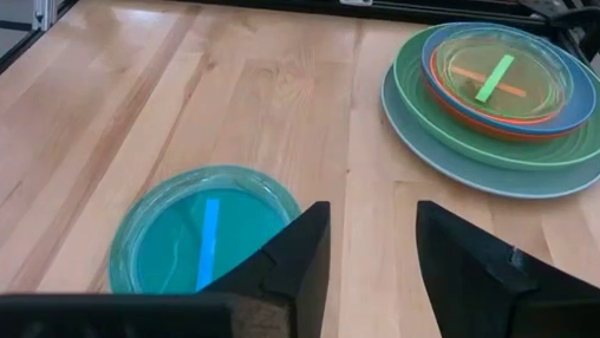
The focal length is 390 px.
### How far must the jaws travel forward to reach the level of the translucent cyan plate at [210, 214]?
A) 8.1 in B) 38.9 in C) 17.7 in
A

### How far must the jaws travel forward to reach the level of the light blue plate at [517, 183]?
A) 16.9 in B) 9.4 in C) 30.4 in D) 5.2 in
B

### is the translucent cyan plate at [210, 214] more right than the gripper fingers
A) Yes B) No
B

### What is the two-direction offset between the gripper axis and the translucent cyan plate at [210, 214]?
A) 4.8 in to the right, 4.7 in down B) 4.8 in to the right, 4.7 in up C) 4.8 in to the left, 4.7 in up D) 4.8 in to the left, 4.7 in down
D

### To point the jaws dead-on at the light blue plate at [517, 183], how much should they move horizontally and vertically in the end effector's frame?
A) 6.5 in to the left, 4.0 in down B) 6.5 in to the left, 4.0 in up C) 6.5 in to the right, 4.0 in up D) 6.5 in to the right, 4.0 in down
D

